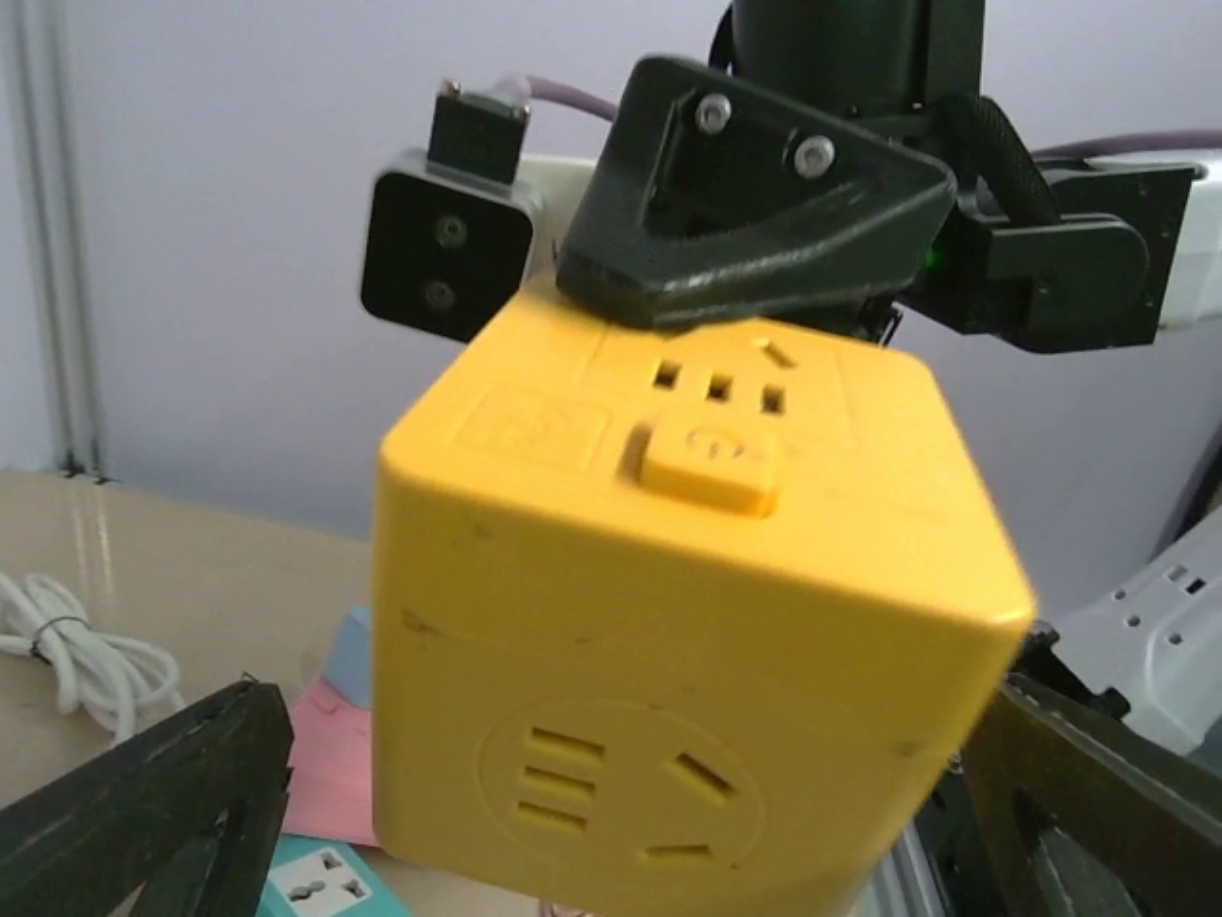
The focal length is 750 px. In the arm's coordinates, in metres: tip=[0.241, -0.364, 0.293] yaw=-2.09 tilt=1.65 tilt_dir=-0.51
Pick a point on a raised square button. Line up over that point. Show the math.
Raised square button: at (711, 465)
Going straight down, the gripper lands at: (624, 724)
Offset right in the picture ≈ 0.001 m
Offset up in the picture ≈ -0.014 m, ignoring height (the point only appears above the landing spot because of the viewpoint)
Picture right, in the arm's axes = (cos(yaw), sin(yaw)) = (cos(-2.09), sin(-2.09)) = (-0.496, -0.868)
Picture up, in the arm's axes = (-sin(yaw), cos(yaw)) = (0.868, -0.496)
Move = offset right × picture right + offset up × picture up = 0.001 × (-0.496, -0.868) + (-0.014) × (0.868, -0.496) = (-0.013, 0.006) m
Goal = tip + move = (0.241, -0.364) + (-0.013, 0.006) = (0.228, -0.358) m
Length of the move = √((-0.013)² + 0.006²) = 0.014 m
Lined up to begin with (within 0.02 m)? 0.014 < 0.02, so yes
